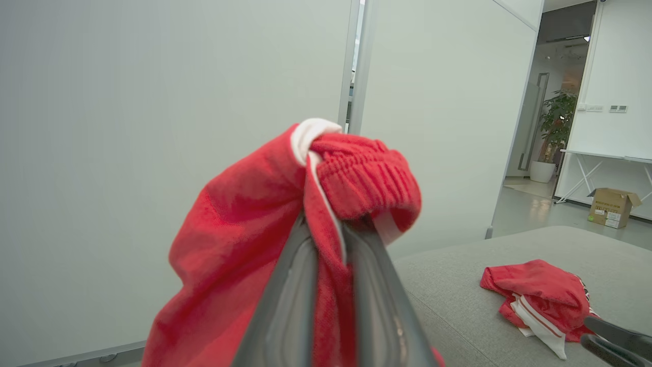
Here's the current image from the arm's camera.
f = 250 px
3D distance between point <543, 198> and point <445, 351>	4.05 meters
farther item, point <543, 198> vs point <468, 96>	Point <543, 198>
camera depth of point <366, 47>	0.73 meters
